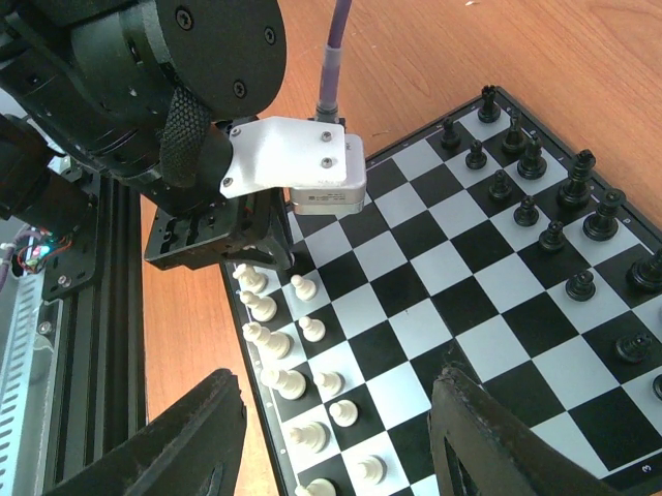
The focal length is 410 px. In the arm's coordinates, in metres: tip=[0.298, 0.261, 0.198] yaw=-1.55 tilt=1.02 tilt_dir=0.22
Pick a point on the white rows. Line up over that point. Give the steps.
White rows: pixel (284, 351)
Spot straight below the gripper: (425, 449)
Gap right in the image ~ -0.091 m
Gap up in the image ~ 0.064 m
Image right, in the arm's axes = (cos(yaw), sin(yaw)) = (cos(-1.55), sin(-1.55)) = (0.021, -1.000)
Image up, in the arm's axes = (-sin(yaw), cos(yaw)) = (1.000, 0.021)
Move = gap right * image right + gap up * image up = -0.091 * (0.021, -1.000) + 0.064 * (1.000, 0.021) = (0.062, 0.092) m
Goal = tip + move = (0.298, 0.261) + (0.062, 0.092) = (0.360, 0.353) m
Length of the move = sqrt(0.062**2 + 0.092**2) = 0.111 m
Lined up before the move (within 0.02 m)? 0.111 >= 0.02, so no
